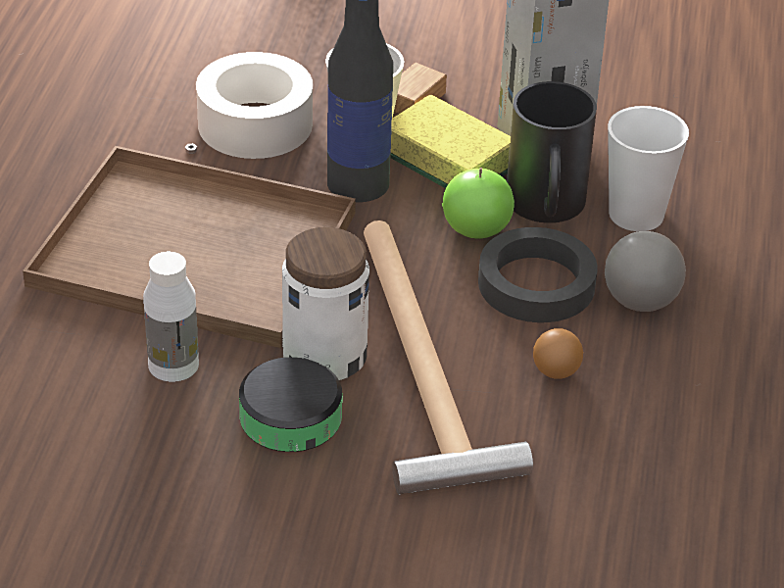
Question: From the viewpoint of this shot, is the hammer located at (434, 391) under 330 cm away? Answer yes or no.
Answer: Yes.

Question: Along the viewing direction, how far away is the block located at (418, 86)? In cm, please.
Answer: 196 cm or so.

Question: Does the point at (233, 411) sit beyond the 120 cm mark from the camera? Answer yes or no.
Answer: Yes.

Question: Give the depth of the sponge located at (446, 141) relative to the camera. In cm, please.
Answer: Around 187 cm.

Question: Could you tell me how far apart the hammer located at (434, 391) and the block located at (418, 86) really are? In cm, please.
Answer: Straight line: 45 cm.

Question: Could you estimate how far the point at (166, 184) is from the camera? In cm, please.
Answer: I'd estimate 186 cm.

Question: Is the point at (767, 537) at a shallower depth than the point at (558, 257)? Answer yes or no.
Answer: Yes.

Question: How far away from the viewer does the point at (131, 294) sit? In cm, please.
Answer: I'd say 173 cm.

